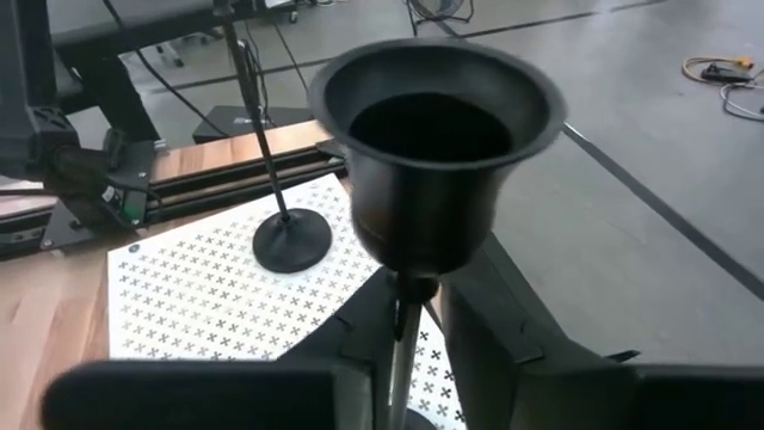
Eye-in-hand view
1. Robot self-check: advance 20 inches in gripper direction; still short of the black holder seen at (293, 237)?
no
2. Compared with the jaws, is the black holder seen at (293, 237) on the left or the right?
It's left for the black holder seen at (293, 237).
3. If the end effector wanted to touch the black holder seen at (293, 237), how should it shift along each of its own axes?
Shift 3.4 inches left, 3.0 inches down and 8.1 inches forward.
